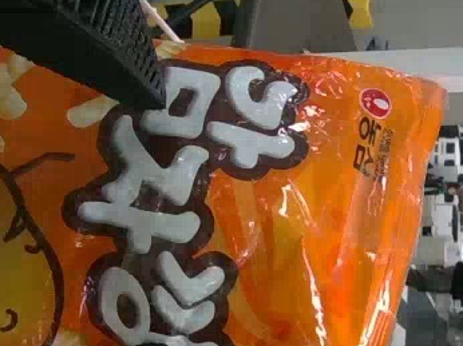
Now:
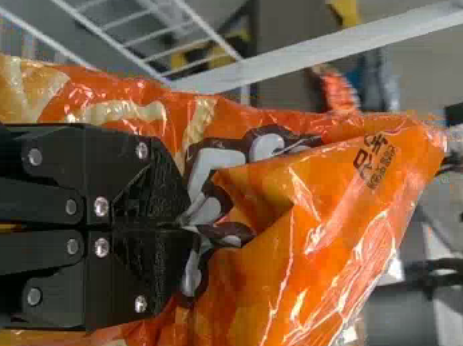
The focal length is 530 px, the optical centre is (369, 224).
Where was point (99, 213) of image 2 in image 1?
moved
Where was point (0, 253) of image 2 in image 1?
on the gripper
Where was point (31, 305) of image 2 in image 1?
on the gripper
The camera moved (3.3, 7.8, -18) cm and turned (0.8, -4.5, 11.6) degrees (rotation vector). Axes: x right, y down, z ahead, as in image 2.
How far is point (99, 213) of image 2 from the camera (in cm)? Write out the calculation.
Match in image 1: it moved, so can't triangulate
Estimated depth ≈ 13.2 cm
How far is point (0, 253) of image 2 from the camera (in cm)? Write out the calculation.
Match in image 1: it moves with the camera, so can't triangulate
Estimated depth ≈ 10.2 cm
